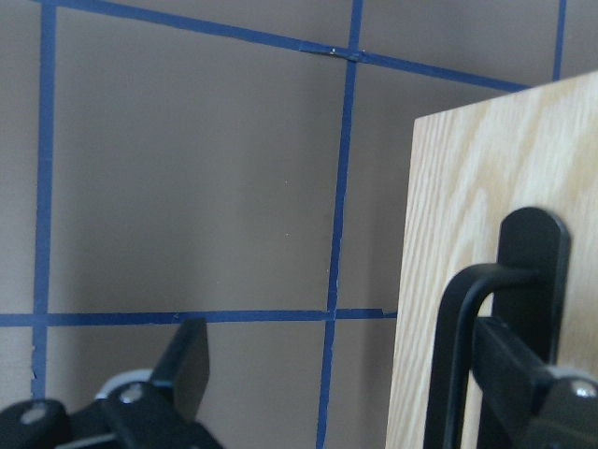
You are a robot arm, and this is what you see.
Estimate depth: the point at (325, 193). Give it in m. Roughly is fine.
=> 0.40 metres
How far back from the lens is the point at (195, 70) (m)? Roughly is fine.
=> 0.35 metres
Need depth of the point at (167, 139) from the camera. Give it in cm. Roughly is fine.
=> 35 centimetres
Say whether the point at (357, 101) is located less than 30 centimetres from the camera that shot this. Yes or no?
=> No
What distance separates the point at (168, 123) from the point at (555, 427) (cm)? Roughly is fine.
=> 33 centimetres
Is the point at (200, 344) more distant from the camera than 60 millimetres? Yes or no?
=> Yes
